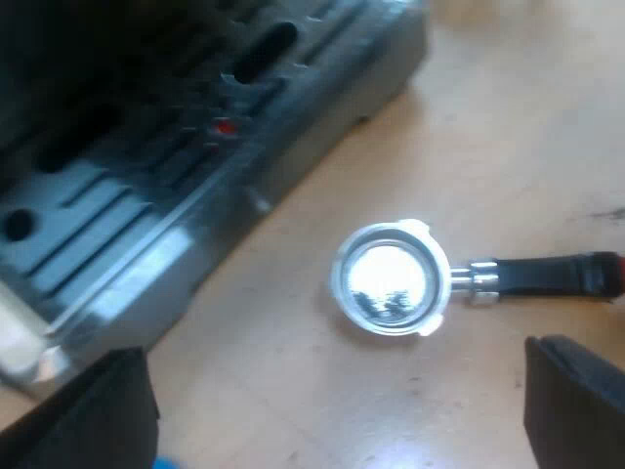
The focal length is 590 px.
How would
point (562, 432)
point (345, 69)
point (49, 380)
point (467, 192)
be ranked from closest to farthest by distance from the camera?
point (562, 432) → point (49, 380) → point (345, 69) → point (467, 192)

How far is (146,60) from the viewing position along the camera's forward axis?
34.0 cm

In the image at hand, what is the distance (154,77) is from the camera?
0.335 metres

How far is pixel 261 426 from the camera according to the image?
1.025 feet

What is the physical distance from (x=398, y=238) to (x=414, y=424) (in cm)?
10.0

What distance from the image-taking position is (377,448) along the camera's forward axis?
310mm

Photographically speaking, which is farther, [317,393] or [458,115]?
[458,115]

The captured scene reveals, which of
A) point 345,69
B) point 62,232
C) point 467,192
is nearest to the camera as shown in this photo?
point 62,232

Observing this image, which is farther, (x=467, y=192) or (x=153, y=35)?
(x=467, y=192)

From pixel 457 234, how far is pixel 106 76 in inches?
8.80

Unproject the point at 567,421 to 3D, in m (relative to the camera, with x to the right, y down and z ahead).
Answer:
(0.042, 0.029, 0.101)

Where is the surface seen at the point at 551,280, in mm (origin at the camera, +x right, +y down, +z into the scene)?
(129, 18, 334)

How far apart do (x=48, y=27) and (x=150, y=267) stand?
14.4 centimetres

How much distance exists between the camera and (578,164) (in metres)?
0.391

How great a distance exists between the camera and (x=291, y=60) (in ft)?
1.131

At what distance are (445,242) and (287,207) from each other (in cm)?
10.0

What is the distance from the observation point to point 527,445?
31.4 cm

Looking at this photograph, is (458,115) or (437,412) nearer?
(437,412)

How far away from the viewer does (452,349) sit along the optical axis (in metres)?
0.334

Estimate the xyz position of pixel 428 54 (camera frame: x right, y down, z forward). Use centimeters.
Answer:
(7.2, -13.1, 40.1)

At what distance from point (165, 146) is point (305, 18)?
0.390 feet

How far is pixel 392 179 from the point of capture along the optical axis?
380 millimetres

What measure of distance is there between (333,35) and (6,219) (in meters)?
0.206
